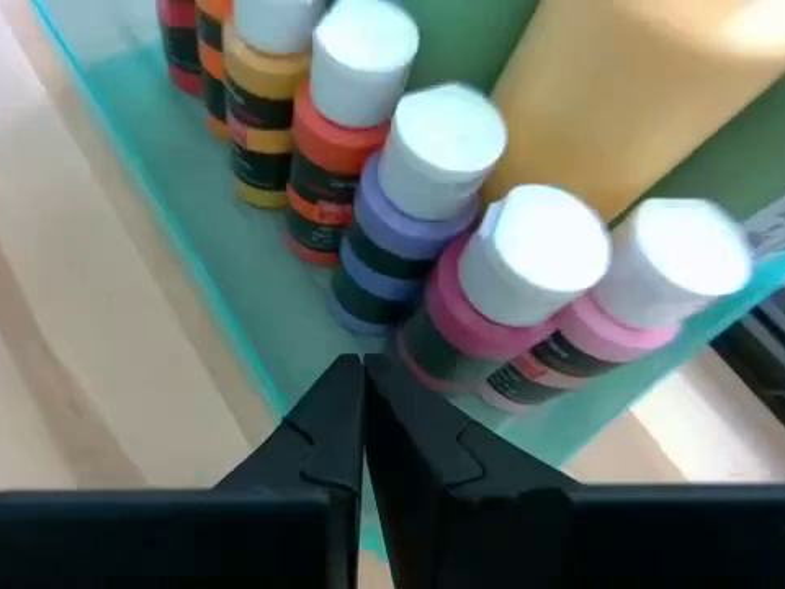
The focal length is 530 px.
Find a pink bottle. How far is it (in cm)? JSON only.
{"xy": [679, 244], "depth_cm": 11.1}
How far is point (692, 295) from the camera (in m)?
0.108
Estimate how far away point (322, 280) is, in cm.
21.1
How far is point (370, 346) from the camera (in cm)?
20.2
